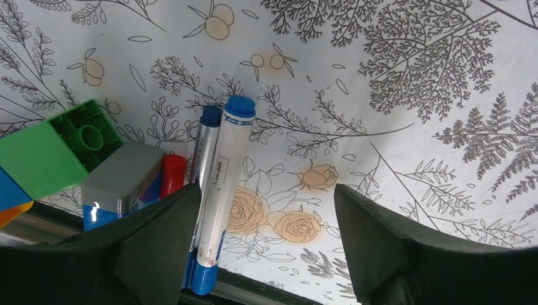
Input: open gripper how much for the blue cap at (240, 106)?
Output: 0.013 m
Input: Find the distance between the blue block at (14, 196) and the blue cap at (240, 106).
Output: 0.120 m
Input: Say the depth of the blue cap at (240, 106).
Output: 0.125 m
